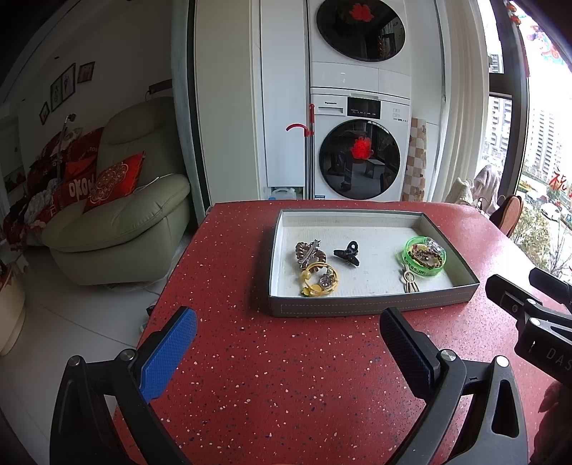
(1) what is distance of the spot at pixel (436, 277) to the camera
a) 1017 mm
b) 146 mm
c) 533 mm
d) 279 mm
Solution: d
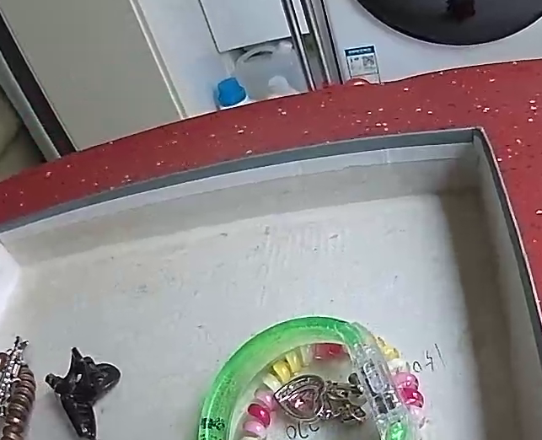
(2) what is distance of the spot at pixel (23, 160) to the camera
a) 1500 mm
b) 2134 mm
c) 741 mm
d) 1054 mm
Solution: d
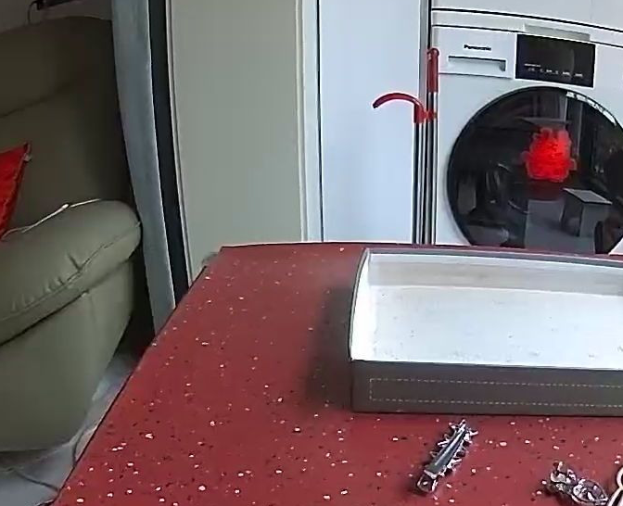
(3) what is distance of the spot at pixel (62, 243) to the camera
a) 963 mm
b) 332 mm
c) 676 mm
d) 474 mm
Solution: a
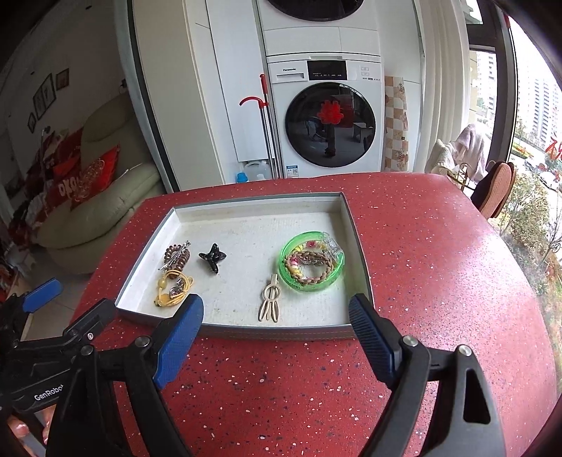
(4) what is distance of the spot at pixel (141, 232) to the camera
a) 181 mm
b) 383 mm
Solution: b
